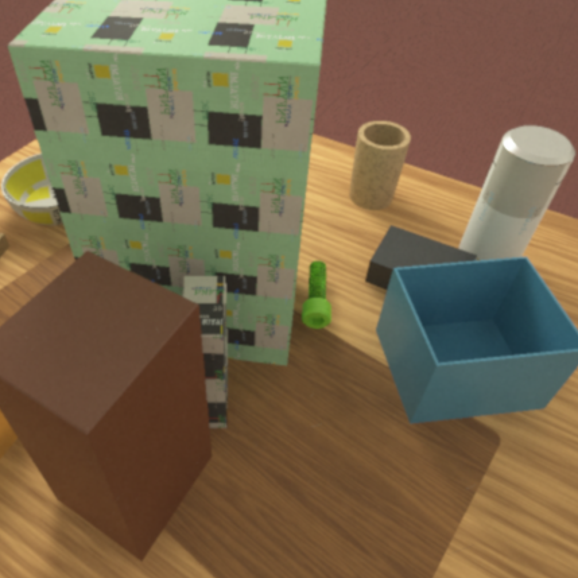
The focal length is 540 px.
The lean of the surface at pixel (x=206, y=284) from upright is 90 degrees.
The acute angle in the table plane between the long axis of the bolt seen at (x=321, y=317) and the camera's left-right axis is 87 degrees.
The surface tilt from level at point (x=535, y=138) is 0 degrees.
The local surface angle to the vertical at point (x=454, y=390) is 0 degrees.
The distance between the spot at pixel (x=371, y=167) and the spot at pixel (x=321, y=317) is 0.171 meters.
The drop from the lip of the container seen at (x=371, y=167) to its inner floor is 0.072 meters.
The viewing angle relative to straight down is 42 degrees.
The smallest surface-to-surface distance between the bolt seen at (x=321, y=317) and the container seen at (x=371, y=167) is 0.111 meters.
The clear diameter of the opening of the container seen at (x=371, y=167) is 0.041 meters.
